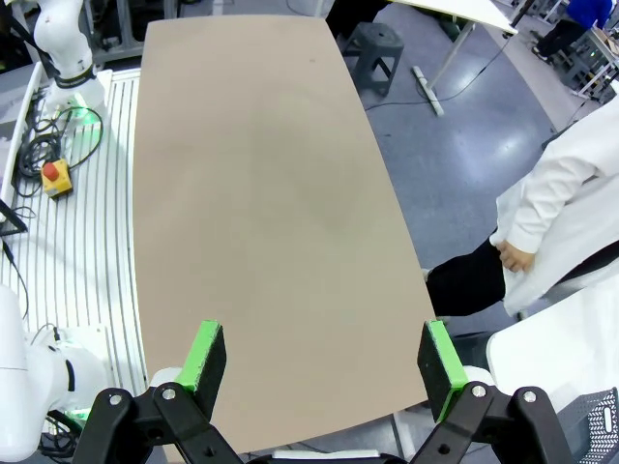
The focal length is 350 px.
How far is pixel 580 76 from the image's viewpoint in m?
3.236

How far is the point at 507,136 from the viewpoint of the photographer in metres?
2.459

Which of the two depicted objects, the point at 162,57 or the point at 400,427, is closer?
the point at 162,57

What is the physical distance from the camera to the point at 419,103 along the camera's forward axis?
2.318 m

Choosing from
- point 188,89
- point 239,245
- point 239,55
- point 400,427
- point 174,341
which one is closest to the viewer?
point 174,341

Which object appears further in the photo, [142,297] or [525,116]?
[525,116]

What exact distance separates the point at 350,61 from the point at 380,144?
0.703 meters

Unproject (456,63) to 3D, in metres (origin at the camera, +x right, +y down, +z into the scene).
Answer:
(1.311, -1.592, 2.690)

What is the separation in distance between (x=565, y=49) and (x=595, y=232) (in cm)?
464.2

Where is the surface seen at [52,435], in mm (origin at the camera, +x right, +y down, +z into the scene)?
(-549, 416, 506)

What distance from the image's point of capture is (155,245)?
25.51 inches

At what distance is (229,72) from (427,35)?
8.950ft

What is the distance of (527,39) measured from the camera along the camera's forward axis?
3.531m

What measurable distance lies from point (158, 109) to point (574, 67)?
15.521 ft

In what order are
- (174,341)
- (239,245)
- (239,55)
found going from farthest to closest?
(239,55) → (239,245) → (174,341)

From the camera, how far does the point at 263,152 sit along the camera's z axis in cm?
78.4

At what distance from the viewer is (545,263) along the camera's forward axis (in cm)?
75.2

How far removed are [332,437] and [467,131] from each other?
2.203 meters

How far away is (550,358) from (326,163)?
80.4 centimetres

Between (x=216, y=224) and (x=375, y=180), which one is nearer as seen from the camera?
(x=216, y=224)

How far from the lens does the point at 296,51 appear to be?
94.9 centimetres

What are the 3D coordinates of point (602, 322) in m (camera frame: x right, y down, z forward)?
(0.980, 0.279, 0.861)

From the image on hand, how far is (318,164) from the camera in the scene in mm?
805
